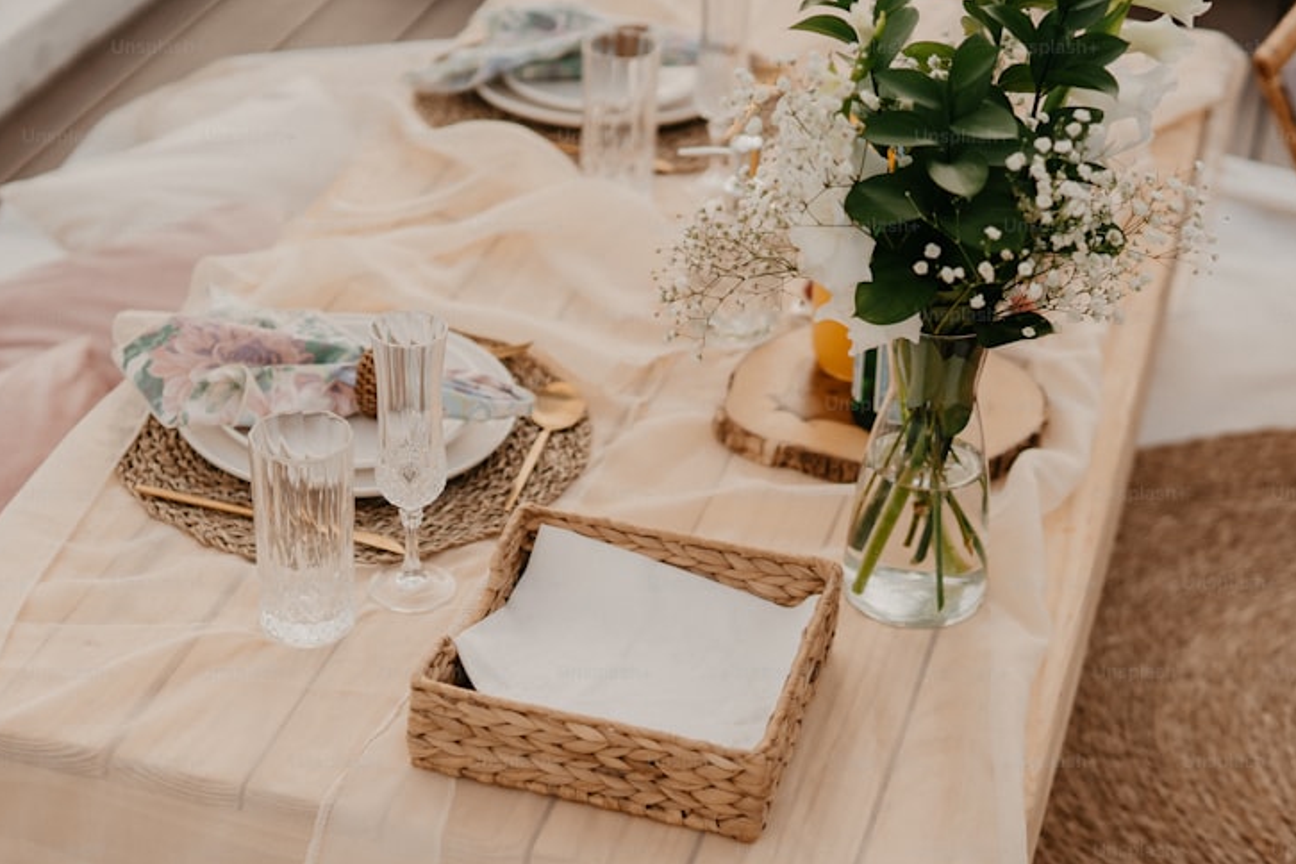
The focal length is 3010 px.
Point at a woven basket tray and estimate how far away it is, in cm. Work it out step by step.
Location: (609, 745)
Edges: (409, 734), (820, 666)
Apparent size = sqrt((820 - 409)^2 + (734 - 666)^2) = 417 px
Actual size ≈ 27.0 cm
Depth = focal length * actual size / apparent size = 3010 * 27.0 / 417 = 194.9 cm
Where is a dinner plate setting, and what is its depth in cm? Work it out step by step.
Location: (448, 516)
Edges: (131, 491), (591, 445)
Apparent size = sqrt((591 - 131)^2 + (491 - 445)^2) = 462 px
Actual size ≈ 35.1 cm
Depth = focal length * actual size / apparent size = 3010 * 35.1 / 462 = 228.7 cm
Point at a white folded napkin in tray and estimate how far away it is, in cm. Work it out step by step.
Location: (636, 643)
Edges: (472, 625), (789, 668)
Apparent size = sqrt((789 - 472)^2 + (668 - 625)^2) = 320 px
Actual size ≈ 21.9 cm
Depth = focal length * actual size / apparent size = 3010 * 21.9 / 320 = 206.0 cm
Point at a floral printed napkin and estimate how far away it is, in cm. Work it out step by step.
Location: (275, 368)
Edges: (118, 357), (529, 393)
Apparent size = sqrt((529 - 118)^2 + (393 - 357)^2) = 413 px
Actual size ≈ 31.7 cm
Depth = focal length * actual size / apparent size = 3010 * 31.7 / 413 = 231.0 cm
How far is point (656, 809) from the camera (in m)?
1.949
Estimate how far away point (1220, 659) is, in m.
2.888
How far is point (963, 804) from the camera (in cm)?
197.6
